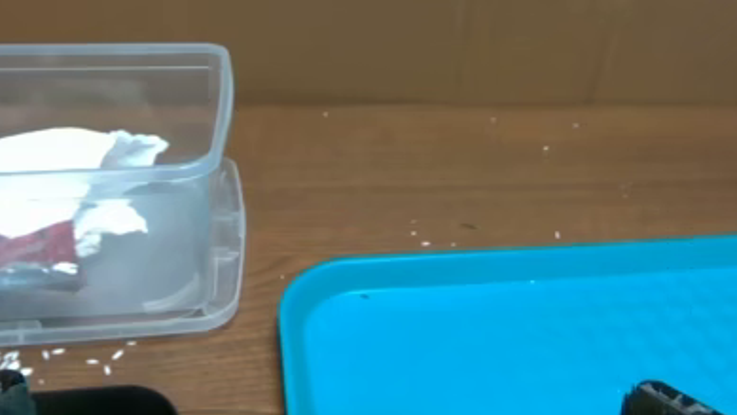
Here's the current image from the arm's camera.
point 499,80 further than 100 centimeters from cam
No.
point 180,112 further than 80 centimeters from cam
No.
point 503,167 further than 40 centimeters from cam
Yes.
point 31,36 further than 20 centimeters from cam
Yes.
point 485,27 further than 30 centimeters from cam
Yes.
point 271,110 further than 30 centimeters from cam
Yes.
